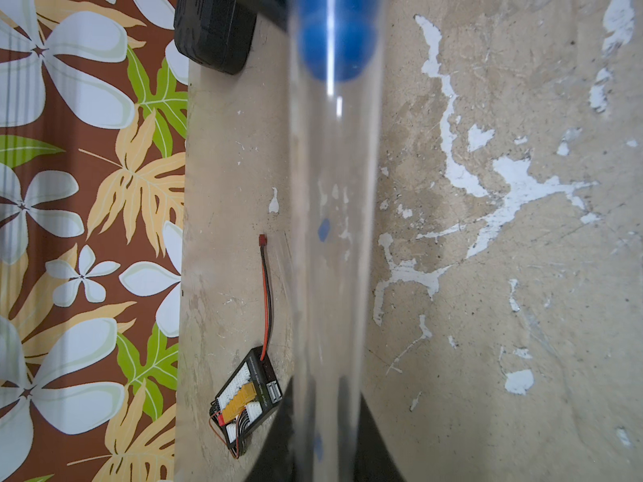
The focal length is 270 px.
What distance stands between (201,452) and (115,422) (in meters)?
0.184

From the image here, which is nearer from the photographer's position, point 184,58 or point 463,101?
point 463,101

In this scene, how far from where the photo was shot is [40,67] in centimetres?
42.4

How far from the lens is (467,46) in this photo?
7.09 inches

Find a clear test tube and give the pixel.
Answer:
(334, 250)

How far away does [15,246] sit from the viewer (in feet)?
1.355

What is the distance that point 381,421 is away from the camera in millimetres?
223

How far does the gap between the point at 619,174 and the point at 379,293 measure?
154mm

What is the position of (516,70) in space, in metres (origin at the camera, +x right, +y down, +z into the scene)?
(0.117, -0.096, 0.161)

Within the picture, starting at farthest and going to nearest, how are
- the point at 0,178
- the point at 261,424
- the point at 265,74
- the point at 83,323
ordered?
1. the point at 83,323
2. the point at 0,178
3. the point at 265,74
4. the point at 261,424

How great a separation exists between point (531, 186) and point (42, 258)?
636 millimetres

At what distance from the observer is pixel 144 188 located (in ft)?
1.735

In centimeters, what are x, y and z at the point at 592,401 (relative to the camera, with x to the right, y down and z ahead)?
(13.7, 7.6, 13.7)

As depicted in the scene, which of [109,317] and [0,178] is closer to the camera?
[0,178]

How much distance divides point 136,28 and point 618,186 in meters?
0.718

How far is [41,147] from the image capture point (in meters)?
0.428

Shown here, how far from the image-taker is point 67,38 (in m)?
0.444

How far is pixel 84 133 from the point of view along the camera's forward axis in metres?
0.464
